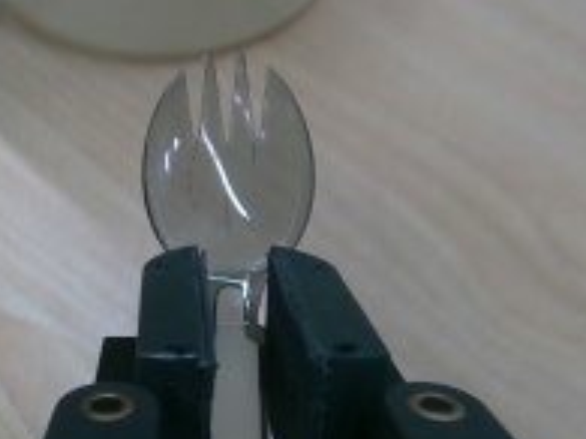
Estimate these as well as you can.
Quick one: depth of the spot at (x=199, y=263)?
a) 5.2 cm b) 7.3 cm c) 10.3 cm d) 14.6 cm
c)
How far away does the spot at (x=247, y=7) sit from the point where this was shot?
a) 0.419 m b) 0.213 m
b)
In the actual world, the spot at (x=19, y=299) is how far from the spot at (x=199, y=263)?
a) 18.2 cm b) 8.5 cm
b)
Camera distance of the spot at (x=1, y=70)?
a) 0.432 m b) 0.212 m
b)
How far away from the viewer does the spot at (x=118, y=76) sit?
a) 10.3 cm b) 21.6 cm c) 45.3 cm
b)
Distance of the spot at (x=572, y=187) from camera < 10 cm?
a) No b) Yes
a)
